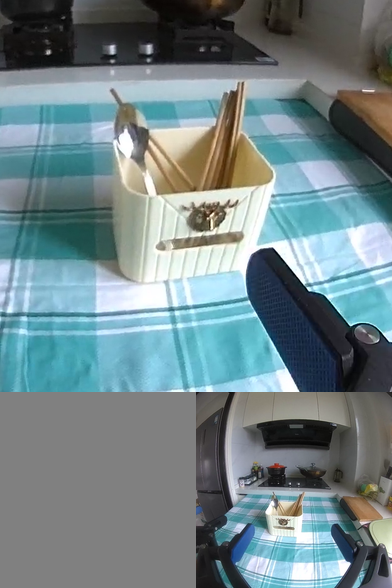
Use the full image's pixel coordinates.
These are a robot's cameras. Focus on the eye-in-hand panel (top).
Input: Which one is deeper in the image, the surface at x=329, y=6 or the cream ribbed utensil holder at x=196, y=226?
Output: surface at x=329, y=6
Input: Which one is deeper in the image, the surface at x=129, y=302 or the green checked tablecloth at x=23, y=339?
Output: surface at x=129, y=302
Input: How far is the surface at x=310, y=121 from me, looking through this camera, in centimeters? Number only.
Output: 82
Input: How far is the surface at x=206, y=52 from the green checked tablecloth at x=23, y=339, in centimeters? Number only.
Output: 82
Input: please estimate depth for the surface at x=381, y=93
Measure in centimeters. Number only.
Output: 80
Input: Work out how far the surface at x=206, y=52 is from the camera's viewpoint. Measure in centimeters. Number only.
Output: 95
